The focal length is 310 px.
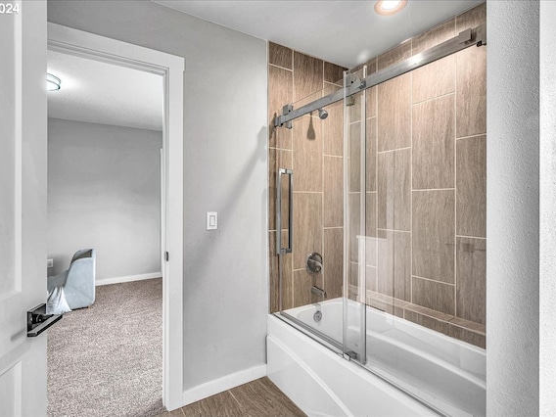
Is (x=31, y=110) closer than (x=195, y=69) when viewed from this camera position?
Yes

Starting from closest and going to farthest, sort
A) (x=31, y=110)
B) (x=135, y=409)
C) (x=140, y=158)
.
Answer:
(x=31, y=110) → (x=135, y=409) → (x=140, y=158)

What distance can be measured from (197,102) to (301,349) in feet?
5.54

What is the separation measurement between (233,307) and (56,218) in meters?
3.88

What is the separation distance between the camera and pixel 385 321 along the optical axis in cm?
173

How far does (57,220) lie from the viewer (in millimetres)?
4684

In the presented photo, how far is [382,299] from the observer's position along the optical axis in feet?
5.81

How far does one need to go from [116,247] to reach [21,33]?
15.6 feet

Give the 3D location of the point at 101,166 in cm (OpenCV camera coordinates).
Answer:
(-277, -65, 501)

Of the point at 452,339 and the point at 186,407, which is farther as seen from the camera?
the point at 186,407

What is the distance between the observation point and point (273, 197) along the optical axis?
233cm

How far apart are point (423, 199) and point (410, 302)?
2.00 feet

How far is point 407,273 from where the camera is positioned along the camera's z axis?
5.82 feet

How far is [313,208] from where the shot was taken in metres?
2.06

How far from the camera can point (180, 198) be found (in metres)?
1.96

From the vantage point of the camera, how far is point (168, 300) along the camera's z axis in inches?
75.8

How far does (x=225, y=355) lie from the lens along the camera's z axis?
2145mm

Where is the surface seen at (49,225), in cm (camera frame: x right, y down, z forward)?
(-332, 25, 466)

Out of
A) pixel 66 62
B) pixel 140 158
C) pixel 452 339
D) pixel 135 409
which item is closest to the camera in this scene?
pixel 452 339

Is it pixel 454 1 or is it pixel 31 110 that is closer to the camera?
pixel 31 110

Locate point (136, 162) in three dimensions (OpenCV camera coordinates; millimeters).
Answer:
(-2346, -757, 5289)

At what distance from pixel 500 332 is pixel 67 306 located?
4.21 metres

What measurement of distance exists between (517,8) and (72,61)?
332 centimetres
